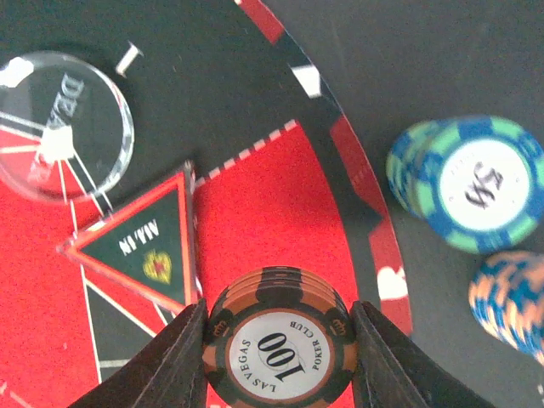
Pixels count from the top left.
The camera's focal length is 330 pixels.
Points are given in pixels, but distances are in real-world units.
est. distance the point at (411, 146) to the point at (138, 342):
5.7 inches
the point at (62, 30) observed depth:
5.4 inches
range to the point at (138, 342):
5.9 inches
the point at (411, 146) observed depth:
4.9 inches
depth reading for the point at (449, 245):
5.7 inches
the point at (111, 124) depth estimate:
5.4 inches
the point at (107, 149) depth:
5.5 inches
